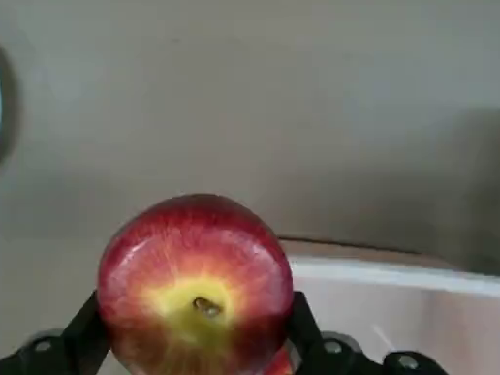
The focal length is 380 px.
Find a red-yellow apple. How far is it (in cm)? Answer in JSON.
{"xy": [194, 289], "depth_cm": 11.7}
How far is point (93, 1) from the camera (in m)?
0.409
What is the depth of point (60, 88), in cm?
42.2
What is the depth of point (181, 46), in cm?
41.7
